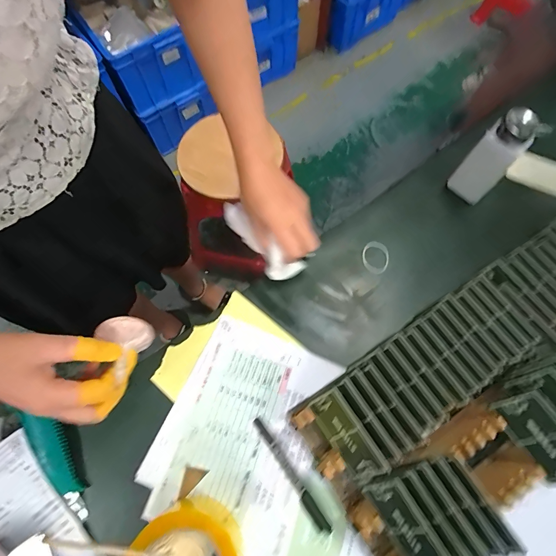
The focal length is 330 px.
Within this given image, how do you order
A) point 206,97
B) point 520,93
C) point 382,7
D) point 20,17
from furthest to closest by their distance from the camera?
point 382,7, point 206,97, point 520,93, point 20,17

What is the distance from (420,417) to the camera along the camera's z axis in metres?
0.30

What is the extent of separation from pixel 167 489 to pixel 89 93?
19.23 inches

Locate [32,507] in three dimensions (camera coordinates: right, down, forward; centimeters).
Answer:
(-27.0, 25.2, 36.1)

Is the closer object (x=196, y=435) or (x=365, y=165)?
(x=196, y=435)

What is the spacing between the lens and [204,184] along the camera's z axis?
847 mm

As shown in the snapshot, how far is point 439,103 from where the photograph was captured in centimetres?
150.5

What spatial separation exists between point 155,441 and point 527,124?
57.6 centimetres

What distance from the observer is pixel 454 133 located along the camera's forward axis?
1383 mm

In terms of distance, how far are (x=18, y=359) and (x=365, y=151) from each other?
1.49m

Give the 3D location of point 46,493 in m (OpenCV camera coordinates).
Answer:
(-0.256, 0.239, 0.364)

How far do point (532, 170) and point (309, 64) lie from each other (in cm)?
148.4

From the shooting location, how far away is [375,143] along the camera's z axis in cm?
147.0

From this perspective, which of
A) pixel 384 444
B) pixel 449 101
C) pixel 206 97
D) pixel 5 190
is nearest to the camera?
pixel 384 444

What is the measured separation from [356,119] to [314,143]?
252mm

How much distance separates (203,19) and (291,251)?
25.1 centimetres

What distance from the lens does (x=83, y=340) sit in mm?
290

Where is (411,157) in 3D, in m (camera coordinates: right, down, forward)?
(0.562, -0.504, 1.378)

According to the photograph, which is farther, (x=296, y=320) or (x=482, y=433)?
(x=296, y=320)

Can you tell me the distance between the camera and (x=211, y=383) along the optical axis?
16.27 inches

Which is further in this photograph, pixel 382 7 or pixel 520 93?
pixel 382 7

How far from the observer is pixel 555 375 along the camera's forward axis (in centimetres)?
30.9

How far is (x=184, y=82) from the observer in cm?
118.8
